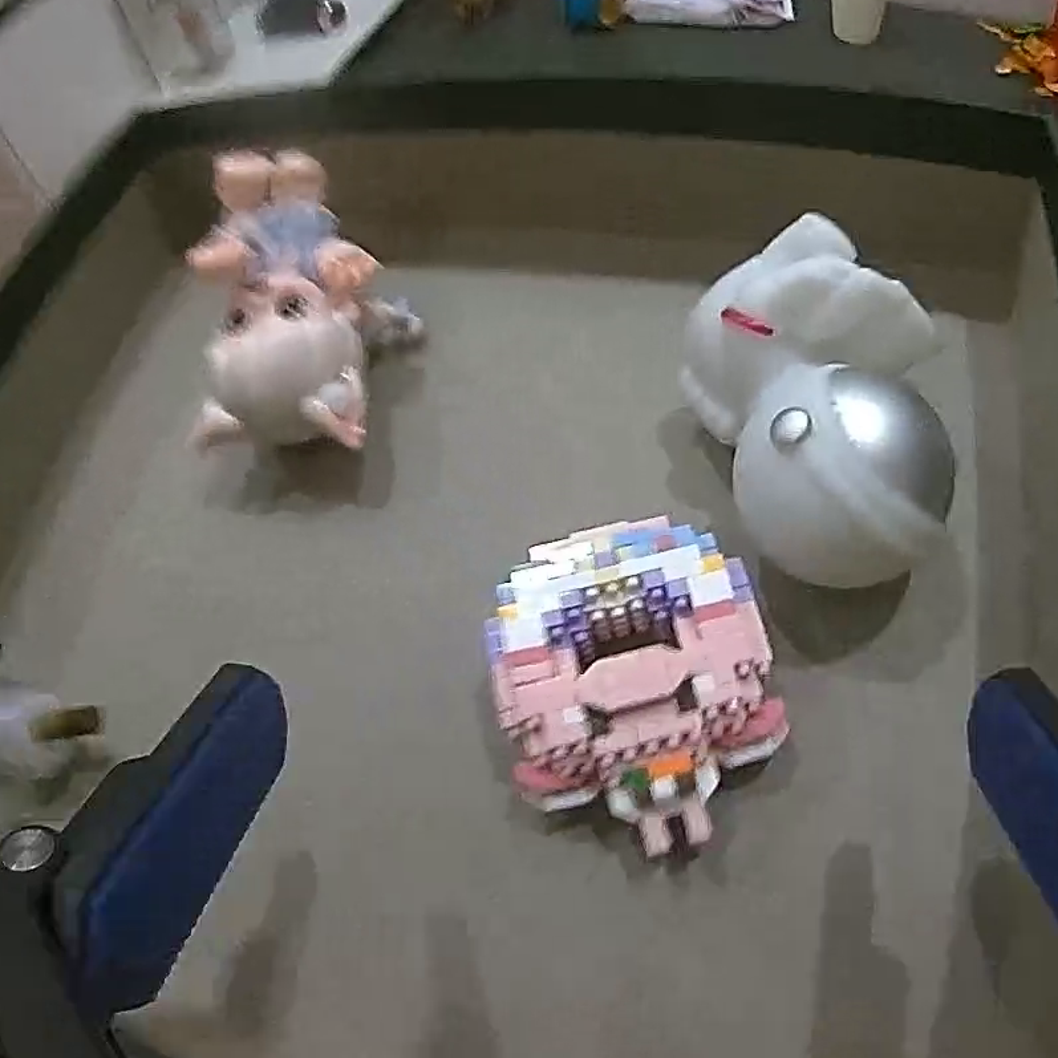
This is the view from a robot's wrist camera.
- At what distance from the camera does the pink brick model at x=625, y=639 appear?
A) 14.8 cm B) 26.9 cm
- A
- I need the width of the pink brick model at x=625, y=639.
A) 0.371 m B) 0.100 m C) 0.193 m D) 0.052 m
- D
